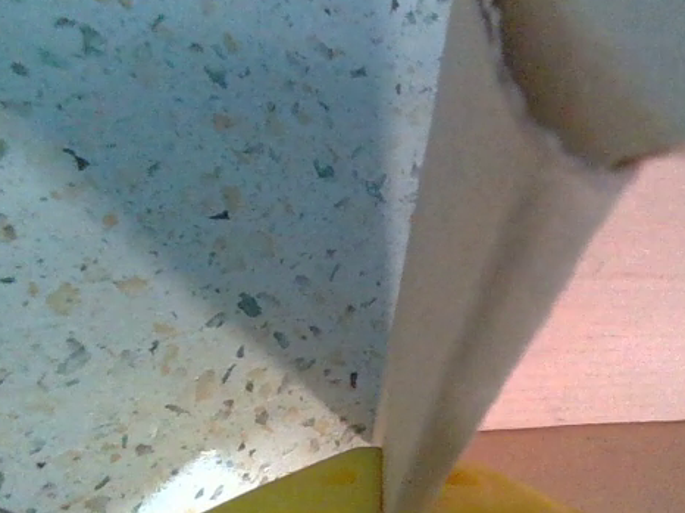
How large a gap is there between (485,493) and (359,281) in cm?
4.8

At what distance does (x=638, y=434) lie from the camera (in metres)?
0.136

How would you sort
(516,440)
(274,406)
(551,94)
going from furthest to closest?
(516,440), (274,406), (551,94)

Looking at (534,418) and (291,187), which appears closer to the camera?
(291,187)

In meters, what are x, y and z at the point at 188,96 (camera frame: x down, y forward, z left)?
(-0.023, 0.085, 0.022)

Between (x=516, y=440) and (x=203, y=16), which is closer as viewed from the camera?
(x=203, y=16)

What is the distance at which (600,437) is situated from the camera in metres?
0.134

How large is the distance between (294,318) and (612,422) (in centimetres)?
8.8

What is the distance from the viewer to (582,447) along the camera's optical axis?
131 millimetres

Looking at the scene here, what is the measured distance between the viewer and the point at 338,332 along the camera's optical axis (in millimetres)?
109

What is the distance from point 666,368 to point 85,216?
4.89 inches

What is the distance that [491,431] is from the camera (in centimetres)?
12.8

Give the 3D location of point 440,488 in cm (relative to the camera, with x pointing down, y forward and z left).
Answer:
(2.8, 6.7, -1.2)

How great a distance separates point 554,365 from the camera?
0.119m

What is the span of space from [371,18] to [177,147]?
4.1 centimetres

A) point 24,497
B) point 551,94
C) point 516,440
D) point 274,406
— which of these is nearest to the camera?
point 551,94

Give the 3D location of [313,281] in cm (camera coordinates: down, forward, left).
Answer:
(0.5, 10.4, 0.5)

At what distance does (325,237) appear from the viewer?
10.3cm

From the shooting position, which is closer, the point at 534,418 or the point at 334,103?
the point at 334,103

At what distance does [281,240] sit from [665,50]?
65 mm

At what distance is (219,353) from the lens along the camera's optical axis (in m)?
0.096

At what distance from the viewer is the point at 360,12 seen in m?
0.097
